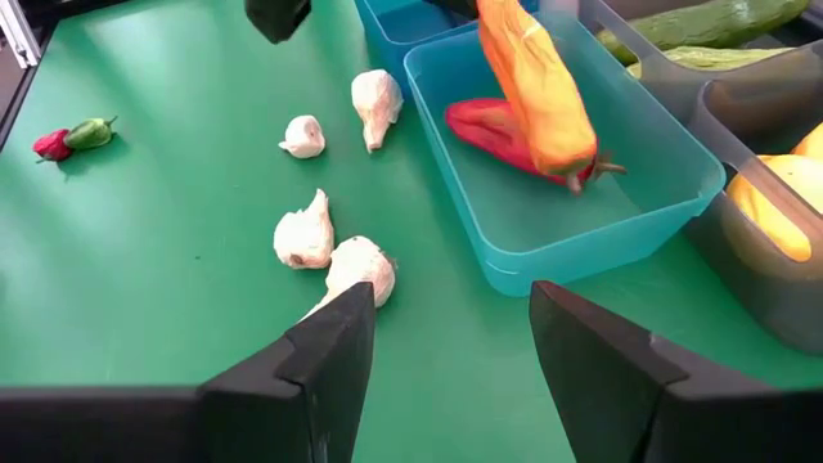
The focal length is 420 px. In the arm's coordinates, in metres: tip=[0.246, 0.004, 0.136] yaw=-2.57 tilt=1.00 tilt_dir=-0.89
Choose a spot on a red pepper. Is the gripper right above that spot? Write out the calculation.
Red pepper: at (481, 121)
Spot straight below the gripper: (474, 420)
Gap right in the picture ≈ 0.024 m
Gap up in the picture ≈ 0.194 m
Picture right, in the arm's axes = (cos(yaw), sin(yaw)) = (cos(-2.57), sin(-2.57)) = (-0.841, -0.541)
Picture up, in the arm's axes = (-sin(yaw), cos(yaw)) = (0.541, -0.841)
Move = gap right × picture right + gap up × picture up = 0.024 × (-0.841, -0.541) + 0.194 × (0.541, -0.841) = (0.085, -0.176) m
New position = tip + move = (0.246, 0.004) + (0.085, -0.176) = (0.331, -0.172) m
Distance to move = √(0.085² + (-0.176)²) = 0.195 m
Lined up (within 0.02 m)? 0.195 ≥ 0.02, so no
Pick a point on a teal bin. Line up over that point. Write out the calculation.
Teal bin: at (558, 248)
Spot straight below the gripper: (474, 420)
Gap right in the picture ≈ 0.049 m
Gap up in the picture ≈ 0.063 m
Picture right, in the arm's axes = (cos(yaw), sin(yaw)) = (cos(-2.57), sin(-2.57)) = (-0.841, -0.541)
Picture up, in the arm's axes = (-sin(yaw), cos(yaw)) = (0.541, -0.841)
Move = gap right × picture right + gap up × picture up = 0.049 × (-0.841, -0.541) + 0.063 × (0.541, -0.841) = (-0.007, -0.079) m
New position = tip + move = (0.246, 0.004) + (-0.007, -0.079) = (0.239, -0.075) m
Distance to move = √((-0.007)² + (-0.079)²) = 0.079 m
Already lined up (within 0.02 m)? 0.079 ≥ 0.02, so no
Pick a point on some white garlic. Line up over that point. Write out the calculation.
White garlic: at (304, 230)
Spot straight below the gripper: (474, 420)
Gap right in the picture ≈ -0.099 m
Gap up in the picture ≈ 0.112 m
Picture right, in the arm's axes = (cos(yaw), sin(yaw)) = (cos(-2.57), sin(-2.57)) = (-0.841, -0.541)
Picture up, in the arm's axes = (-sin(yaw), cos(yaw)) = (0.541, -0.841)
Move = gap right × picture right + gap up × picture up = -0.099 × (-0.841, -0.541) + 0.112 × (0.541, -0.841) = (0.144, -0.041) m
New position = tip + move = (0.246, 0.004) + (0.144, -0.041) = (0.390, -0.037) m
Distance to move = √(0.144² + (-0.041)²) = 0.150 m
Already lined up (within 0.02 m)? 0.150 ≥ 0.02, so no
